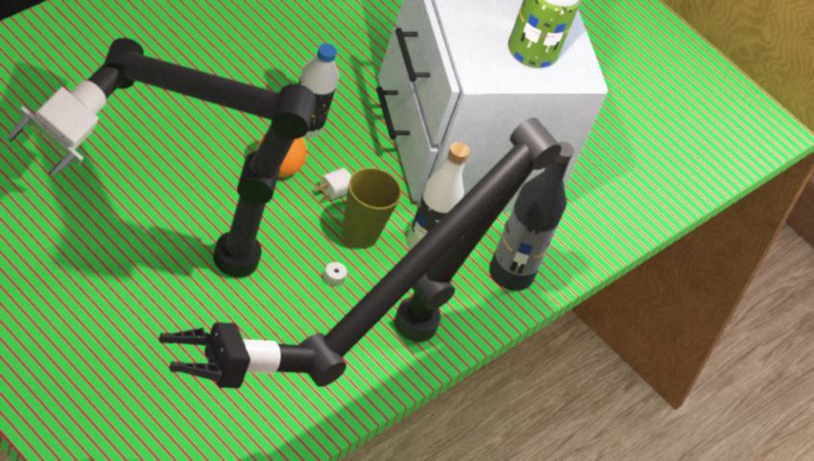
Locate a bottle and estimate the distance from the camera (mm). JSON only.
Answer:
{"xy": [322, 84], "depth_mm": 3597}

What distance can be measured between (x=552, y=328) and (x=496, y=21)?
1.234 meters

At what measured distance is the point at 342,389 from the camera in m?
3.374

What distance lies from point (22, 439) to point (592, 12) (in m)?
1.422

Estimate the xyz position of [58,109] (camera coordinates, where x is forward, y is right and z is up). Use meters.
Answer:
(3.396, -0.530, 0.183)

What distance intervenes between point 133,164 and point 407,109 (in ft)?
1.492

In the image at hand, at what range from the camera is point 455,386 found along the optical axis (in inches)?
176.82

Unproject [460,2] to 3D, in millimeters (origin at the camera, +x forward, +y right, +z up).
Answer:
(3557, 85, 363)

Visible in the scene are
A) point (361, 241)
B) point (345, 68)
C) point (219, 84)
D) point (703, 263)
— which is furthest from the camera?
point (703, 263)

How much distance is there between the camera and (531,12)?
342.5 centimetres

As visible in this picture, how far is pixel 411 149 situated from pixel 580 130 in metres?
0.281

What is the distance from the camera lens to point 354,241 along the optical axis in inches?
139.71

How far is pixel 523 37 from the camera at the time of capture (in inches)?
136.31

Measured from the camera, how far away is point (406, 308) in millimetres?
3459

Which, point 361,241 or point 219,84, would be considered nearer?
point 219,84

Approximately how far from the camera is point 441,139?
138.97 inches

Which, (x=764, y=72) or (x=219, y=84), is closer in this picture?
(x=219, y=84)

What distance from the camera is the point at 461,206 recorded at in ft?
10.553

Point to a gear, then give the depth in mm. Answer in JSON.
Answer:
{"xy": [335, 274], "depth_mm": 3491}
